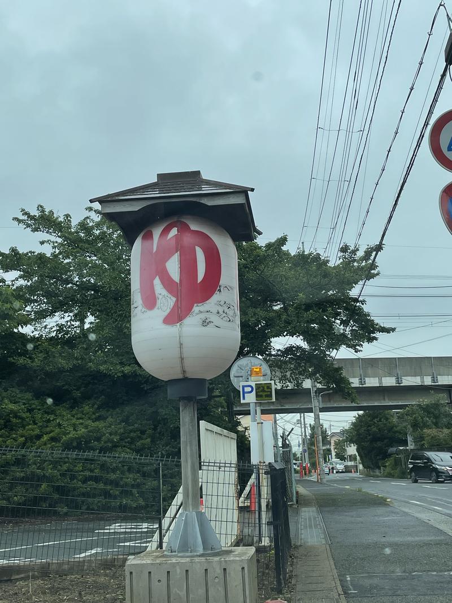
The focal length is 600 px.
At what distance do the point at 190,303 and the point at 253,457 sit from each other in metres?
5.47

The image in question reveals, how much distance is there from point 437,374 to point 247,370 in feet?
107

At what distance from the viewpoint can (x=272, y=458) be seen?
33.5ft

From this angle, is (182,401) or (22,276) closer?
(182,401)

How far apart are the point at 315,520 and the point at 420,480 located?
2155 centimetres

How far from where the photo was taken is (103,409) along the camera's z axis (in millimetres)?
19672

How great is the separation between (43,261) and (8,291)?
13.6 feet

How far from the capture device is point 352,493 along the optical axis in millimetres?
23250

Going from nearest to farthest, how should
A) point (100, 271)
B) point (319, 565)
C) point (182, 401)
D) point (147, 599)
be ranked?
point (147, 599) < point (182, 401) < point (319, 565) < point (100, 271)

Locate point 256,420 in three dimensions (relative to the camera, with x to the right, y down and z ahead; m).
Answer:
(0.51, 2.01, 10.20)

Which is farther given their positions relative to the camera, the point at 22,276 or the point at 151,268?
the point at 22,276

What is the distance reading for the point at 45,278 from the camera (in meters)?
22.0

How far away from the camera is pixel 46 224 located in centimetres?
2506

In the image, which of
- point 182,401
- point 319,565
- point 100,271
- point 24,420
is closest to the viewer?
point 182,401

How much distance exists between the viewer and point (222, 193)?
18.6ft

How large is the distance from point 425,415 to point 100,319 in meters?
34.1

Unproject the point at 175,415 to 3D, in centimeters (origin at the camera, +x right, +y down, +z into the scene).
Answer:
(-156, 355, 1880)

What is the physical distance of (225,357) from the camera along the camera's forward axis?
5.61 meters

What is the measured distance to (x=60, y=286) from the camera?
2211 cm

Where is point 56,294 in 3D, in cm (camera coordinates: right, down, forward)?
(-624, -27, 2212)

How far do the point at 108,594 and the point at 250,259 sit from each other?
46.4 feet

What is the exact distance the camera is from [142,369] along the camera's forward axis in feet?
61.7

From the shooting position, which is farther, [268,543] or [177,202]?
[268,543]
